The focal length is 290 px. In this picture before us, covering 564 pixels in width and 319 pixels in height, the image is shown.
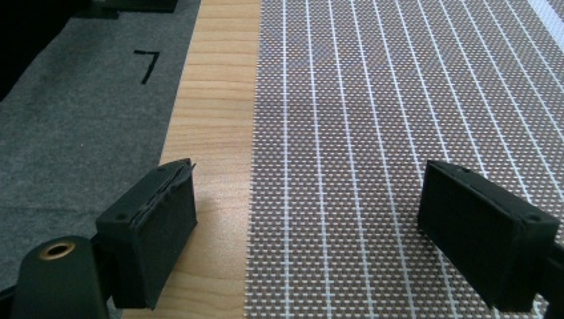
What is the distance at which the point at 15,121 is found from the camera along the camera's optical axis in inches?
35.65

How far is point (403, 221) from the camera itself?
10.0 centimetres

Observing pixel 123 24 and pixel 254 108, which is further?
pixel 123 24

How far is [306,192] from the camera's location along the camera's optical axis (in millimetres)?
105

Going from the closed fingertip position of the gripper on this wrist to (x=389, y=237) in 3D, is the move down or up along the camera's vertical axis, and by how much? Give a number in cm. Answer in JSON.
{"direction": "down", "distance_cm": 1.9}

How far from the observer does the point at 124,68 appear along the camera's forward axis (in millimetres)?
1018

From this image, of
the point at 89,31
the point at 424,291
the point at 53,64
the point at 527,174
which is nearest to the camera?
the point at 424,291

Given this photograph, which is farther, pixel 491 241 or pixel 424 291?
pixel 424 291

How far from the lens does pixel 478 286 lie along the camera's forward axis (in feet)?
0.22

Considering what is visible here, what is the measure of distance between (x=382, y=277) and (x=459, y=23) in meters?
0.14

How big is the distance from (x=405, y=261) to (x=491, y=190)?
3.7 centimetres

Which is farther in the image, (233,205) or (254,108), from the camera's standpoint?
(254,108)

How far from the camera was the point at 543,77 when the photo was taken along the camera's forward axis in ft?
0.44

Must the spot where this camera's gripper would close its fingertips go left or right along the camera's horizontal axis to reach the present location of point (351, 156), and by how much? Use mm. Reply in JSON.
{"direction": "right", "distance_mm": 18}

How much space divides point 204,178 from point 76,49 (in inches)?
50.28

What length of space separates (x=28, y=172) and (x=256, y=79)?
991 mm

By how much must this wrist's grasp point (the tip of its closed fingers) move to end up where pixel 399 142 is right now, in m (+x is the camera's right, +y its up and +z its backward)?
(0.038, 0.014, -0.002)

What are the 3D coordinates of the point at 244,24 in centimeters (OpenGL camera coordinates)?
(-2.0, 7.1, -15.1)

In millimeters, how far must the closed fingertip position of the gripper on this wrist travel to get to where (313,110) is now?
30

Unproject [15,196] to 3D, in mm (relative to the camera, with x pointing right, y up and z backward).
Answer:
(-729, -99, -782)

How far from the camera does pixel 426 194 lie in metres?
0.09

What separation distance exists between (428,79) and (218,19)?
11.0cm

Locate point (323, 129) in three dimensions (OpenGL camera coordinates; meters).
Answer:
(0.017, 0.012, -0.118)

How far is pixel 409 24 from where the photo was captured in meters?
0.15

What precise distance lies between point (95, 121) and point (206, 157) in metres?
0.98

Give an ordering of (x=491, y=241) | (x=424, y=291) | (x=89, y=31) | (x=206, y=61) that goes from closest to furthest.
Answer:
(x=491, y=241) < (x=424, y=291) < (x=206, y=61) < (x=89, y=31)

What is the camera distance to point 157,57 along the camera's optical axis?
1.05 m
